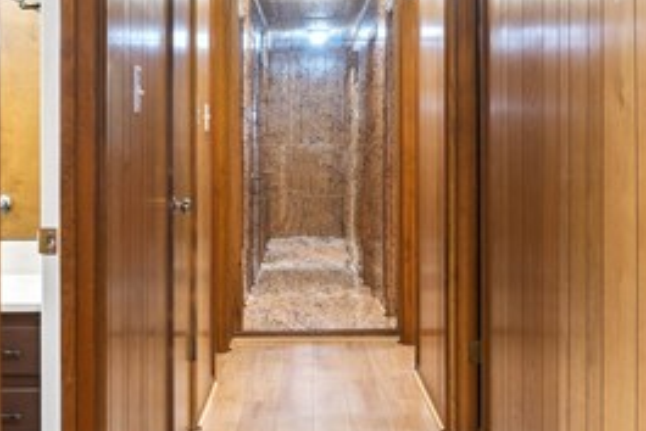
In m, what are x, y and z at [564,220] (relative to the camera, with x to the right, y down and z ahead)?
(0.53, 0.01, 2.00)

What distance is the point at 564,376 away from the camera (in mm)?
2033

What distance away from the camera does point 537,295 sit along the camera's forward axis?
2268mm

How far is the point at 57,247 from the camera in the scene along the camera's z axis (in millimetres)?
2022

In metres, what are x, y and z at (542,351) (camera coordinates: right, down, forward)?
(0.53, 0.33, 2.23)

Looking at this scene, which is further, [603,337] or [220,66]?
[220,66]

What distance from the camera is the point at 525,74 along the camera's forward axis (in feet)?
7.70

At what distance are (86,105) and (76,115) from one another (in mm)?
30

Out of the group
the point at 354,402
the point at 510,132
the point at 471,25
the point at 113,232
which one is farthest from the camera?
the point at 354,402

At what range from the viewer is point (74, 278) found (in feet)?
6.65

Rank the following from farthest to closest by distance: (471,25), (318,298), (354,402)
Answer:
(318,298) → (354,402) → (471,25)

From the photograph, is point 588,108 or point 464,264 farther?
point 464,264

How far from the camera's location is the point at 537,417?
90.1 inches

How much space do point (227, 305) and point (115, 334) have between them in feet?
10.4

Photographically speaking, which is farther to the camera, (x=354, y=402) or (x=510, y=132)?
(x=354, y=402)

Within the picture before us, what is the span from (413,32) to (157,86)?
7.99 feet

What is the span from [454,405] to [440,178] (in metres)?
0.93

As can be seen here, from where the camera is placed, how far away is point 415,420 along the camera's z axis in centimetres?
394

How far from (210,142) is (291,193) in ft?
21.9

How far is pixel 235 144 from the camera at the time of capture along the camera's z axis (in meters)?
5.58

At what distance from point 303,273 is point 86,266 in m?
6.76

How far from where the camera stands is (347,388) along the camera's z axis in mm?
4469

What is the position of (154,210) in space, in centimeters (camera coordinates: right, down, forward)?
(-51, -2, 279)
